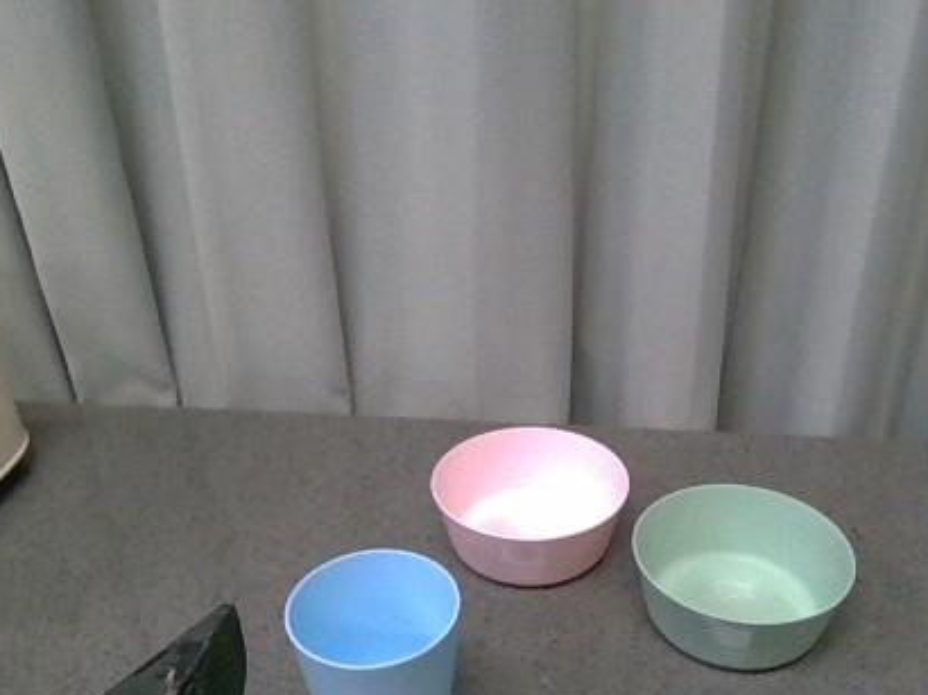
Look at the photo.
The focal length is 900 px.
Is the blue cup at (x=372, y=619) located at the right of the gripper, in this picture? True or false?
False.

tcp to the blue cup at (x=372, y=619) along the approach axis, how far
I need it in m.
0.253 meters.

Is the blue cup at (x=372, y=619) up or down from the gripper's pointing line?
Down.

